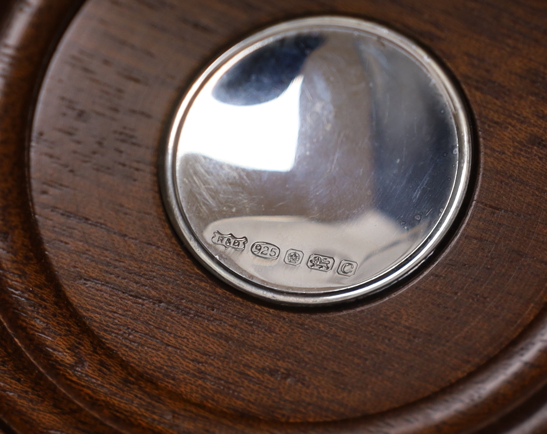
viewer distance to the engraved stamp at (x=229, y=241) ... 0.04m.
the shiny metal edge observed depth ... 0.04m.
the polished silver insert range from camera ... 0.04m.
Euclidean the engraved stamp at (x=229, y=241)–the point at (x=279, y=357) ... 0.01m.
